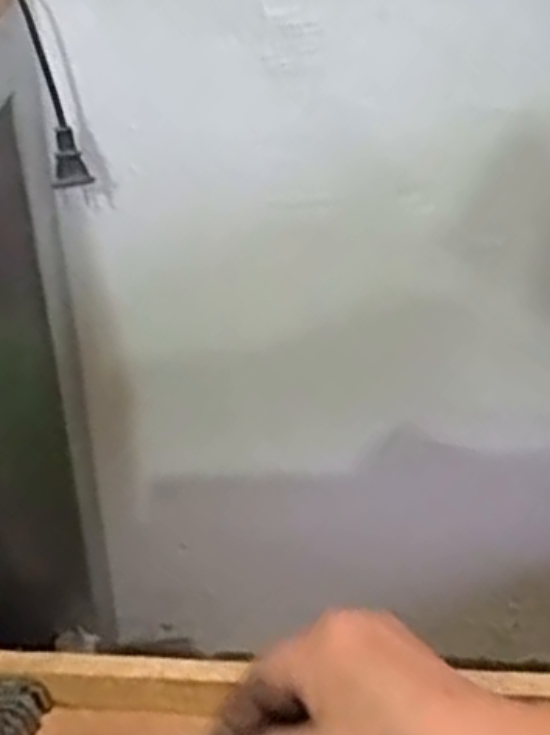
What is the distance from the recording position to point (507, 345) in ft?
2.651

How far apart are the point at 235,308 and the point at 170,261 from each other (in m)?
0.060

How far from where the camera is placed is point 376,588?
0.995 meters

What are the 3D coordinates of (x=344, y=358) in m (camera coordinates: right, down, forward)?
(0.054, -0.008, 0.810)

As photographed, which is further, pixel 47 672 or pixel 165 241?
pixel 165 241

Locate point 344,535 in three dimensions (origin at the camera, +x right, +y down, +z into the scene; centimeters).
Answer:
(6.3, 14.9, 94.8)

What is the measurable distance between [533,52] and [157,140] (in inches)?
10.12

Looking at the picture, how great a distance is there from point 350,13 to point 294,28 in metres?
0.037

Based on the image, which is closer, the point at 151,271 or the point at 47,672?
the point at 47,672

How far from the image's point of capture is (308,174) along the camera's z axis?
2.385 feet

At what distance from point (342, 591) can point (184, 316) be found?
34.6 cm

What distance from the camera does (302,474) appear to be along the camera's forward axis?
908 mm

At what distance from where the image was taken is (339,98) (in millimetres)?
686

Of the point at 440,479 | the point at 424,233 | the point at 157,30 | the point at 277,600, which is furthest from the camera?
the point at 277,600

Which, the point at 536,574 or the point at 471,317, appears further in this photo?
the point at 536,574

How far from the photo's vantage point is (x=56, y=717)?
466mm

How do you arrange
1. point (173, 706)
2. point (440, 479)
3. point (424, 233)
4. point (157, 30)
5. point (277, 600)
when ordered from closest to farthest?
point (173, 706) → point (157, 30) → point (424, 233) → point (440, 479) → point (277, 600)

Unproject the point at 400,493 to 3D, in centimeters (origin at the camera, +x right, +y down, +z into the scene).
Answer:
(10.8, 10.7, 90.4)

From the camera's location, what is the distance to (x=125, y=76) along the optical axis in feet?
2.249

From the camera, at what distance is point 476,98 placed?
2.242 feet

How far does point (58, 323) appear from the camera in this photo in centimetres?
77.1

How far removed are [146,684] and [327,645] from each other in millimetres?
122

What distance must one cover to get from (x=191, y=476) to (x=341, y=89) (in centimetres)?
39.2
